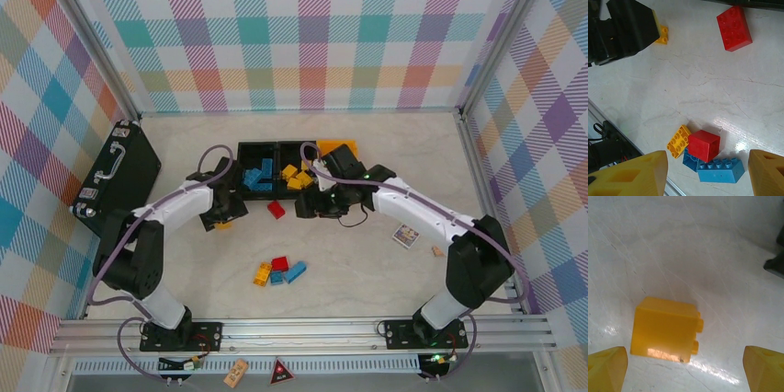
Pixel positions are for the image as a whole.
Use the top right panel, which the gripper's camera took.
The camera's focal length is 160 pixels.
The real width of the blue lego at pixel [721, 170] is roughly 3 cm.
The distance between the lens and the blue lego at pixel [721, 170] is 22 cm.
Lengthwise, the blue lego at pixel [721, 170] comes in at around 7 cm.
